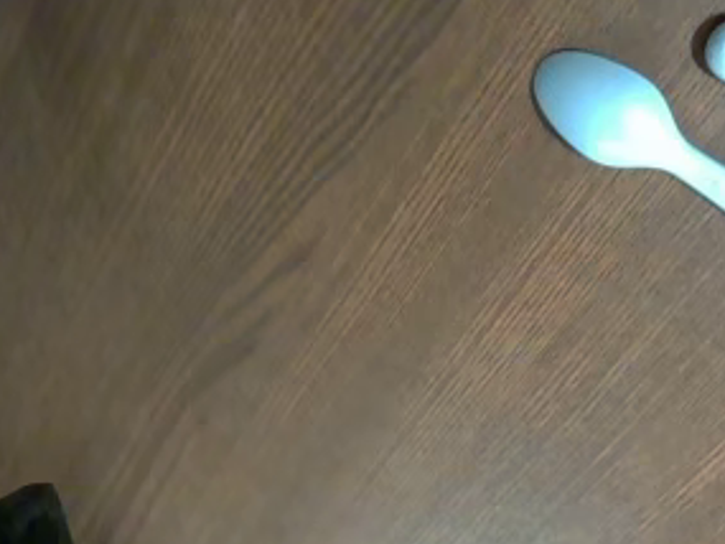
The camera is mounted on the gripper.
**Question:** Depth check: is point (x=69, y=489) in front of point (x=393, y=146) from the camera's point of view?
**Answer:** nope

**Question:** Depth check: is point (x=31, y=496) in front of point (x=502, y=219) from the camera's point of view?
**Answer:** yep

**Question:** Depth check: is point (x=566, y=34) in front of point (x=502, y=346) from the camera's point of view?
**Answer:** yep

